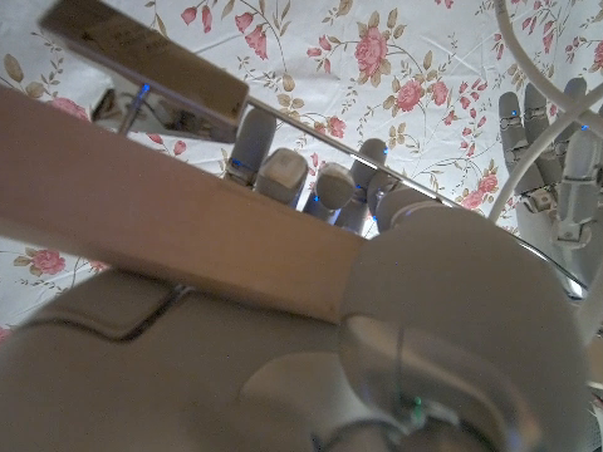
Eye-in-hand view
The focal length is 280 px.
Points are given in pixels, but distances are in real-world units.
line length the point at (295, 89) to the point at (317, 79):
37 millimeters
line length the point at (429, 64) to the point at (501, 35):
154 millimeters
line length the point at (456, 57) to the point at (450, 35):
38 millimeters
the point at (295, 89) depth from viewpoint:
446 millimeters
